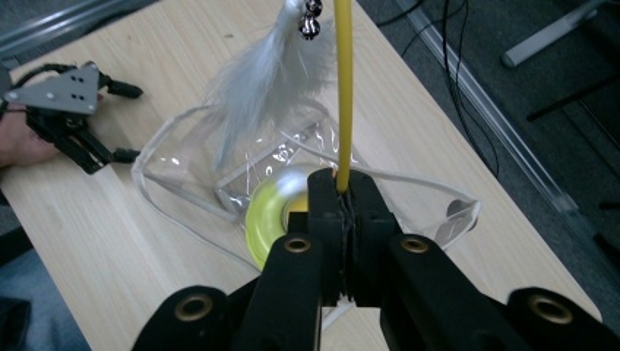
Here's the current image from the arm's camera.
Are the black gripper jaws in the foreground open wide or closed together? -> Closed together
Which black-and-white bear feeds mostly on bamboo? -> The giant panda feeds mostly on bamboo.
How far into the scene is the spot at pixel (155, 50), counting from the camera? -> 49.4 cm
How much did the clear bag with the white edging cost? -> Can't tell from the photo
Depth of the spot at (94, 242) from the viewer? -> 42.5 cm
which of the spot at pixel (604, 107) and the spot at pixel (139, 300) does the camera see from farther away -> the spot at pixel (604, 107)
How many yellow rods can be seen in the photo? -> One
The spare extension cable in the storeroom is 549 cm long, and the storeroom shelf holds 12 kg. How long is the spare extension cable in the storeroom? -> The spare extension cable is 549 cm long.
